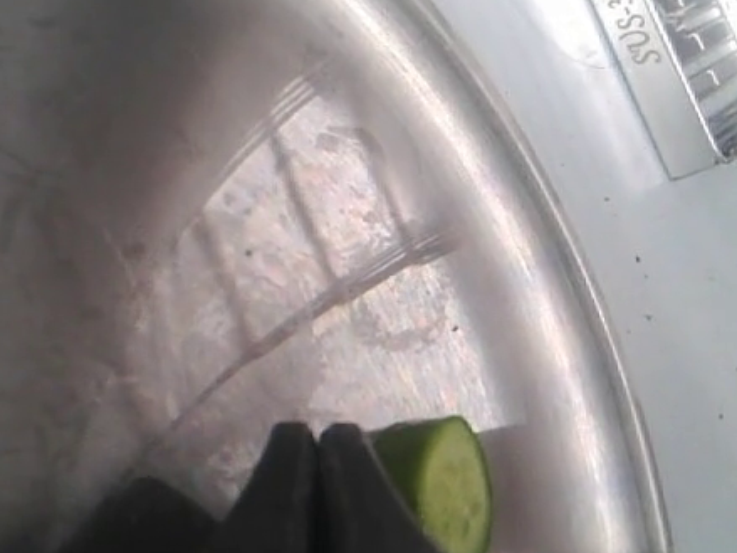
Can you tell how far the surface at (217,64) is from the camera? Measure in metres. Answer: approximately 0.154 metres
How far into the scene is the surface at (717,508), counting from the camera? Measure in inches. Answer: approximately 9.2 inches
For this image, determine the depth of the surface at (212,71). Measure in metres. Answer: approximately 0.153 metres
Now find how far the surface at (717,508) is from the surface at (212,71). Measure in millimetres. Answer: approximately 179 millimetres
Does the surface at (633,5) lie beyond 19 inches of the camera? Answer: nope
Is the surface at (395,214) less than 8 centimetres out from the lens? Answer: nope
